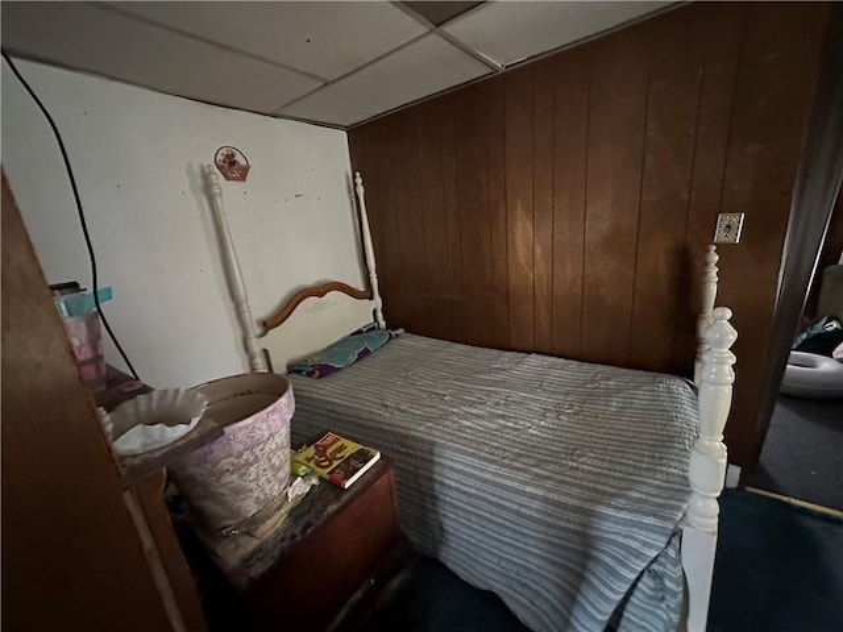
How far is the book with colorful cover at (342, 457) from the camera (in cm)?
98.9
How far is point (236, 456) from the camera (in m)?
0.771
